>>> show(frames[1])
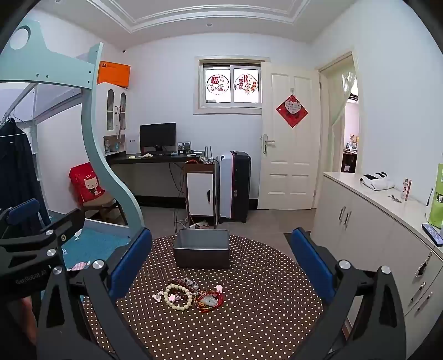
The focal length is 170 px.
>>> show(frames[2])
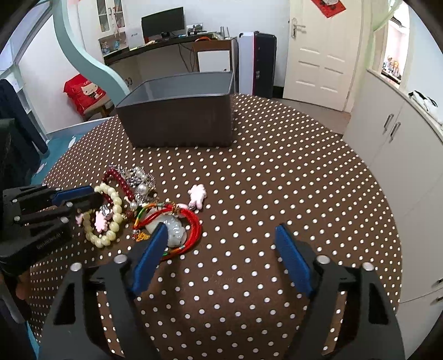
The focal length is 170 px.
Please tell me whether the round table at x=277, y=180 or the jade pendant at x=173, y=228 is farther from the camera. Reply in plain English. Of the round table at x=277, y=180 and the jade pendant at x=173, y=228, the one with the larger depth is the round table.
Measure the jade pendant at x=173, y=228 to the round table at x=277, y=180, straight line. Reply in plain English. The round table at x=277, y=180 lies at a distance from the jade pendant at x=173, y=228 of about 0.11 metres.
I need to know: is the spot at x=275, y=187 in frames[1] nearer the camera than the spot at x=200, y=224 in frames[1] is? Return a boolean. False
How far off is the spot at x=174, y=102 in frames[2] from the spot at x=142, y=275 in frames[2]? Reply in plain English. From the spot at x=142, y=275 in frames[2] to the spot at x=174, y=102 in frames[2] it is 0.16 metres.
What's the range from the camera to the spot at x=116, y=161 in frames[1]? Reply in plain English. Measured from the camera, the spot at x=116, y=161 in frames[1] is 1.84 metres away.
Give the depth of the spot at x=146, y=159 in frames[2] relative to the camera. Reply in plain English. Measured from the camera, the spot at x=146, y=159 in frames[2] is 0.21 metres away.
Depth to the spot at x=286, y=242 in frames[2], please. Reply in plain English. The camera is separated from the spot at x=286, y=242 in frames[2] by 0.09 metres.
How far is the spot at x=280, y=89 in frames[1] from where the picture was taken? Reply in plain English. Seen from the camera, the spot at x=280, y=89 in frames[1] lies at a depth of 1.90 metres.
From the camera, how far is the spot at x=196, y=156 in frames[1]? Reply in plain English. The camera sees the spot at x=196, y=156 in frames[1] at a depth of 1.81 metres.
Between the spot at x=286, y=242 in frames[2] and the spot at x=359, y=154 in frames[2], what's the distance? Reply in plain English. A string stretched from the spot at x=286, y=242 in frames[2] to the spot at x=359, y=154 in frames[2] would measure 1.14 metres.
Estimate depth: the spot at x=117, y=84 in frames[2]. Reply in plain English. The range from the camera to the spot at x=117, y=84 in frames[2] is 0.54 metres.
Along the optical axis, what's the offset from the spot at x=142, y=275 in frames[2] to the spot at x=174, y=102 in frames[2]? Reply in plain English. The depth of the spot at x=174, y=102 in frames[2] minus the depth of the spot at x=142, y=275 in frames[2] comes out to 0.10 metres.
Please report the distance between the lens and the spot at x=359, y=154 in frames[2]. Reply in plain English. The distance from the camera to the spot at x=359, y=154 in frames[2] is 0.82 metres.
